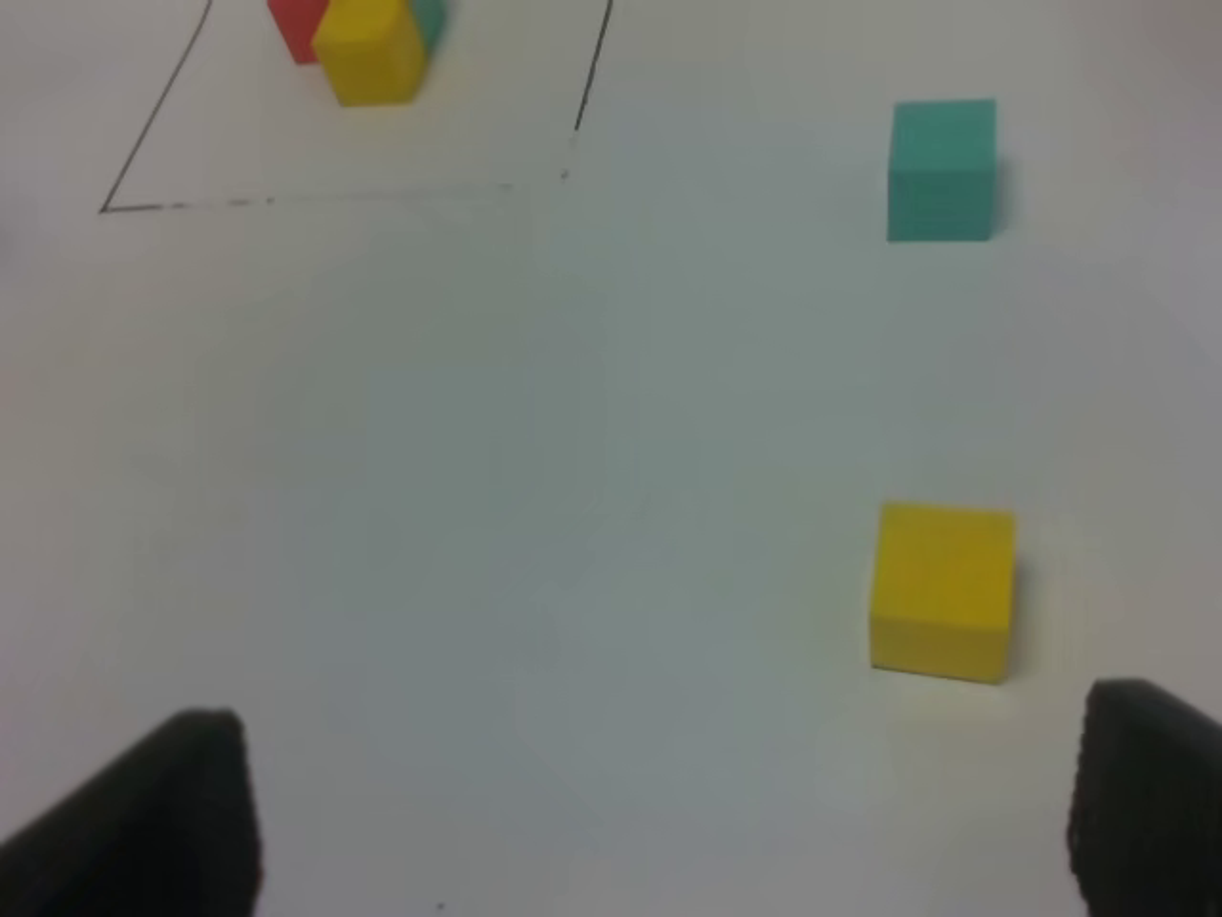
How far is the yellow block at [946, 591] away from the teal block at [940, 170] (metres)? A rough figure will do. Roughly 0.18 m.
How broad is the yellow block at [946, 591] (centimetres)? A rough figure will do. Roughly 4 cm.
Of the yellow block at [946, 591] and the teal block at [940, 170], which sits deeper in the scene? The teal block.
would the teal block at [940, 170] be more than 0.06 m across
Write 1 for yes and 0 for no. 0
